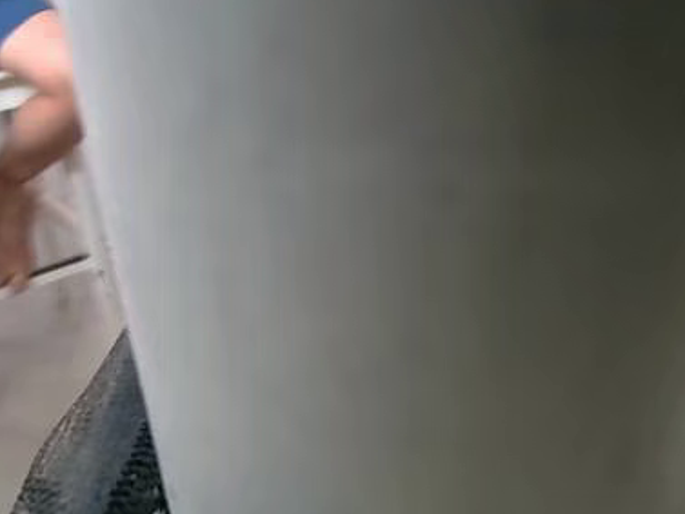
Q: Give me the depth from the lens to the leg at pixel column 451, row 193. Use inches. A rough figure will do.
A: 2 inches
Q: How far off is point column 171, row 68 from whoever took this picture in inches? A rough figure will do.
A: 2 inches
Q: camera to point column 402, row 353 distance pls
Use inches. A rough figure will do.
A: 2 inches
